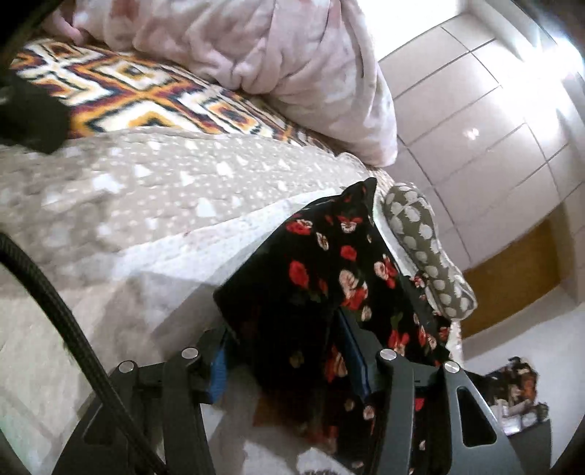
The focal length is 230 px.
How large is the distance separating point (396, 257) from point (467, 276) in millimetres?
2770

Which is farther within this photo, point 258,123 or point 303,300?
point 258,123

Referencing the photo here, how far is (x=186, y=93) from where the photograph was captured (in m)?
0.20

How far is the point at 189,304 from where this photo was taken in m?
0.10

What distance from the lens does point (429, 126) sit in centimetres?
153.5

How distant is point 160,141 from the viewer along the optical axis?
0.449ft

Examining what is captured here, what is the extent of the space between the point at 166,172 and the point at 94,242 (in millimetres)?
71

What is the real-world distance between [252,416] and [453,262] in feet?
7.79

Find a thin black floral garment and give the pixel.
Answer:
(321, 277)

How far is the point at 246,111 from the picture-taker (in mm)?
278

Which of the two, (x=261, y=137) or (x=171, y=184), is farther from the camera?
(x=261, y=137)

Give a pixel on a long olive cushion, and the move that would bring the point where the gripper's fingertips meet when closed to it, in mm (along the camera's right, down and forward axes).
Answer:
(423, 253), offset (315, -33, 329)

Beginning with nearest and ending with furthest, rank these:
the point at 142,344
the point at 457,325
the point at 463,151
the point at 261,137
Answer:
the point at 142,344 < the point at 261,137 < the point at 457,325 < the point at 463,151

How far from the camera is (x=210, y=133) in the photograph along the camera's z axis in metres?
0.19

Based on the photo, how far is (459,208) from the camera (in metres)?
1.63

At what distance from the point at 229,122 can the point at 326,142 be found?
32.1cm

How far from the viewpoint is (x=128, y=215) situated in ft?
0.32

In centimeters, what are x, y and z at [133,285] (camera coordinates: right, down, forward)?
(-7.2, 1.6, 8.5)

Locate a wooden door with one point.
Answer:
[512,277]

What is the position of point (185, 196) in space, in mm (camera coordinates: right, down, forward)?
(-66, -36, 132)
